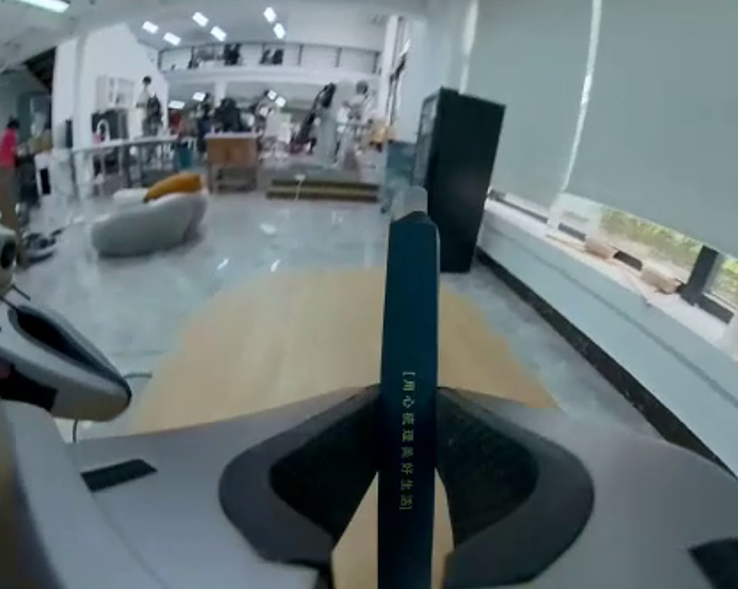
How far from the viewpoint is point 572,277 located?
3.177 feet

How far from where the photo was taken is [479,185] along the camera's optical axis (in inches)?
51.69

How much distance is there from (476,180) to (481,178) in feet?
0.114

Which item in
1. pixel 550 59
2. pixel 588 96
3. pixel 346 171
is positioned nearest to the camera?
pixel 588 96

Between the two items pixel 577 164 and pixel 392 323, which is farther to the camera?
pixel 577 164

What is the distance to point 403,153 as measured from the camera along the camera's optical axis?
249.3cm

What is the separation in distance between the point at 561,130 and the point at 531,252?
2.480ft

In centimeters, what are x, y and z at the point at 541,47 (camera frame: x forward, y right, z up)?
(104.9, 106.1, 158.3)

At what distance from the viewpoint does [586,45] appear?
746 millimetres

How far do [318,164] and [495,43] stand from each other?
122.88 inches

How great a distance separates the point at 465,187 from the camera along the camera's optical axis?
51.87 inches

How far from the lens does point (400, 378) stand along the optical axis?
0.104 metres

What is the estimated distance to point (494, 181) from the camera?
6.054ft

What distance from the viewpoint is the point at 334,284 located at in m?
0.517

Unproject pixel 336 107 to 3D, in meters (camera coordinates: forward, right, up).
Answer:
(3.409, -0.571, 2.727)

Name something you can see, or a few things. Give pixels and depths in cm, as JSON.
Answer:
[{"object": "slim packet", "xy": [410, 396], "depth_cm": 10.3}]

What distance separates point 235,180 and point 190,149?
3.394 ft

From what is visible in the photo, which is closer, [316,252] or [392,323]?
[392,323]
